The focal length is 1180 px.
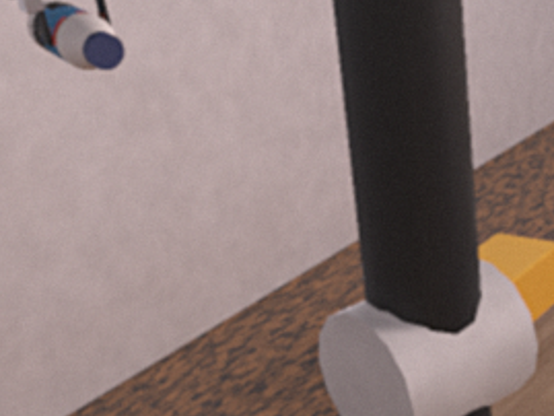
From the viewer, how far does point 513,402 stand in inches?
36.08

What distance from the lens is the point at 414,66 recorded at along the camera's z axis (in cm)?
63.8

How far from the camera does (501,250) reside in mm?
2551

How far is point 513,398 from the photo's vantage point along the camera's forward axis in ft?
3.025

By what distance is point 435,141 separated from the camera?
656 mm

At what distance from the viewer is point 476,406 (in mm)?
726
